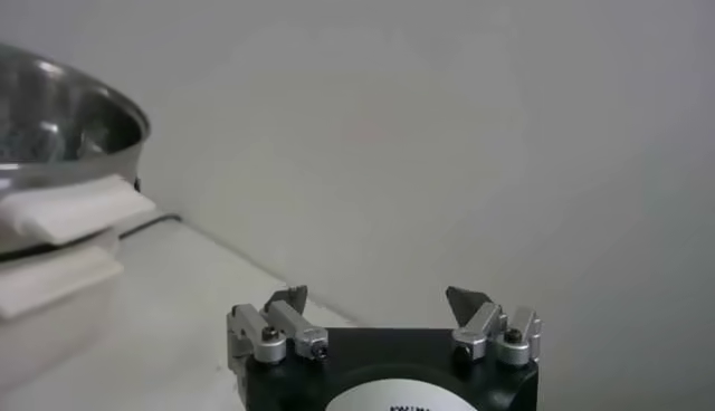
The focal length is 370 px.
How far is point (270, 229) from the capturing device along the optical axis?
0.590 meters

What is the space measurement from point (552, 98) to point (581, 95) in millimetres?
28

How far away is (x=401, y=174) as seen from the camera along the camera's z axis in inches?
19.06

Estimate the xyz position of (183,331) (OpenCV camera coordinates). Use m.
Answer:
(-0.207, 0.144, 0.423)

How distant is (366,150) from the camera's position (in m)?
0.493

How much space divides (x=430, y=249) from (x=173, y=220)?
1.327 feet

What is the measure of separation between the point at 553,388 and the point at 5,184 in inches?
24.41

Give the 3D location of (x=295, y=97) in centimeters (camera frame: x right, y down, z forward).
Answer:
(-9.4, -15.5, 51.9)

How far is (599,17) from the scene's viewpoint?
1.192ft

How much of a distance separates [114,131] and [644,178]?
587 millimetres

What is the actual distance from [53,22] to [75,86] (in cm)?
35.2

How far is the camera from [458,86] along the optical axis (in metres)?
0.427

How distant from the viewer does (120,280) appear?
0.442 meters

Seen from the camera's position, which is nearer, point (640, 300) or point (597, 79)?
point (597, 79)

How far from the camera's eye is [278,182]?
0.555m

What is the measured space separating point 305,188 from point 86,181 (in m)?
0.301

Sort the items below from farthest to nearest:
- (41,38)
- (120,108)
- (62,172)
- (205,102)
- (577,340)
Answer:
(41,38) > (205,102) > (577,340) > (120,108) > (62,172)

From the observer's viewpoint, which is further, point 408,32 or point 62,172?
point 408,32

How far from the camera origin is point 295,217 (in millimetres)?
563

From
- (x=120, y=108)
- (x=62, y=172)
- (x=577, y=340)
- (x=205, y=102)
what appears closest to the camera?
(x=62, y=172)

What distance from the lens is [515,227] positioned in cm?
45.3

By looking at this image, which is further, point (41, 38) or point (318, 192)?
point (41, 38)

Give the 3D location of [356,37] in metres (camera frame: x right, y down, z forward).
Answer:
(-0.006, -0.218, 0.468)
